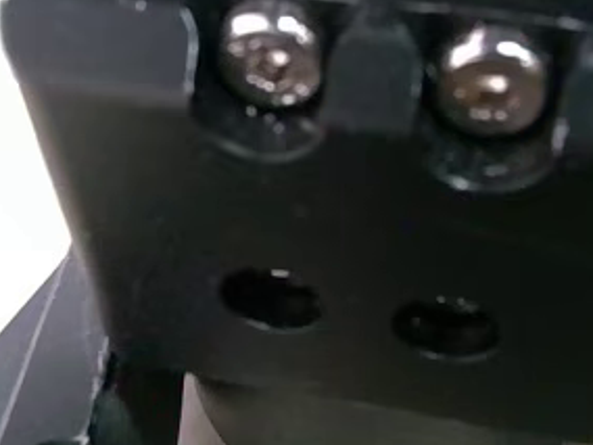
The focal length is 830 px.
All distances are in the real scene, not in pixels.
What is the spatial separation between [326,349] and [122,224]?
16mm

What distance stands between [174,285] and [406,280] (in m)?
0.015

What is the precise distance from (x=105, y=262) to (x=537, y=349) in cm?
2.9

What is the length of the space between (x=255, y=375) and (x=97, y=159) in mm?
20

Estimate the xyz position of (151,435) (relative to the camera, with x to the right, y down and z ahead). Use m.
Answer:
(-0.013, 0.019, 0.075)

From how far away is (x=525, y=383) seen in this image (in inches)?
2.18

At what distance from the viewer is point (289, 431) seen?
0.078 metres

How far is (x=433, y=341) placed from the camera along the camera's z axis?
56 mm

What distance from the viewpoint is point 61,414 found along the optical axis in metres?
0.063

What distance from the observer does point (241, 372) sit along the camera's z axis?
0.060 metres

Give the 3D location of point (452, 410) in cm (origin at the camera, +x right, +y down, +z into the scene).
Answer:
(1.1, 1.3, 5.9)

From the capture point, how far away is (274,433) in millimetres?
80

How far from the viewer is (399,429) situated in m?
0.074

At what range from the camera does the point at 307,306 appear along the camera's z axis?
5.6 centimetres

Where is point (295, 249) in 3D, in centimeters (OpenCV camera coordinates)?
(0.0, 0.2, 5.2)

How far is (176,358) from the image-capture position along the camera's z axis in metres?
0.061
